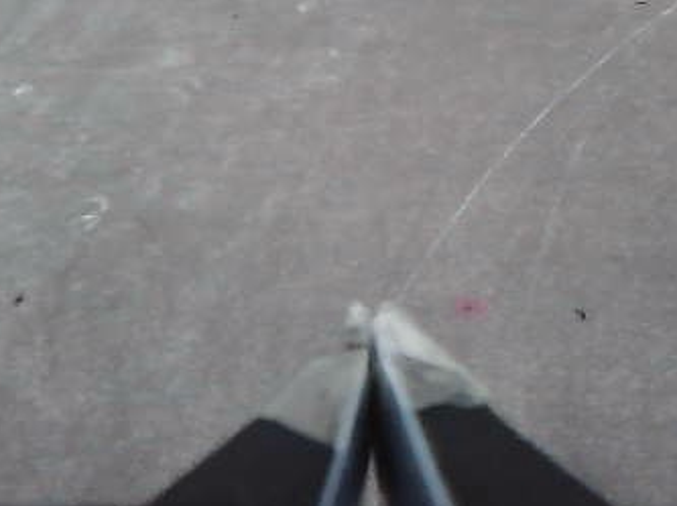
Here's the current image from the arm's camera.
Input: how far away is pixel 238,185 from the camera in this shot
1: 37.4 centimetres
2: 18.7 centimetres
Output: 1
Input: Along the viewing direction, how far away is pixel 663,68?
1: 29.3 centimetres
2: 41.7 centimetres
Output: 2
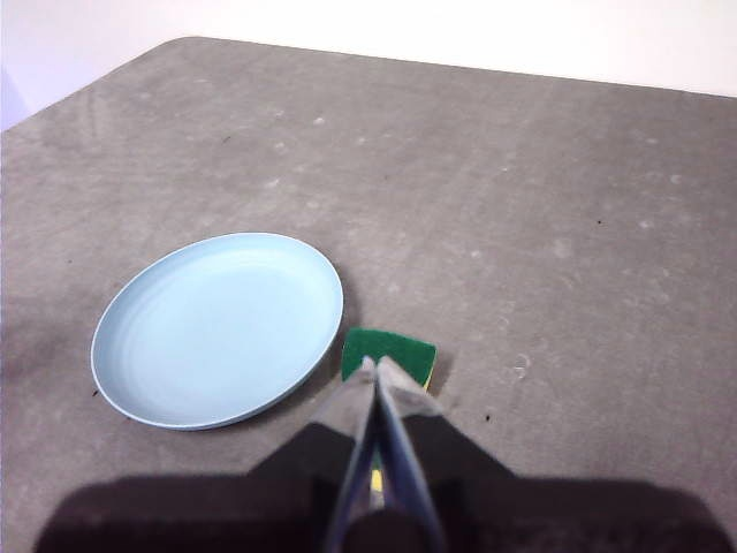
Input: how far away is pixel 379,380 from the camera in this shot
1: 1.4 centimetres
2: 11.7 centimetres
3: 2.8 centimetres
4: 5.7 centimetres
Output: 2
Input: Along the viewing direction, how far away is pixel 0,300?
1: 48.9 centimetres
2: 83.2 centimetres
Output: 1
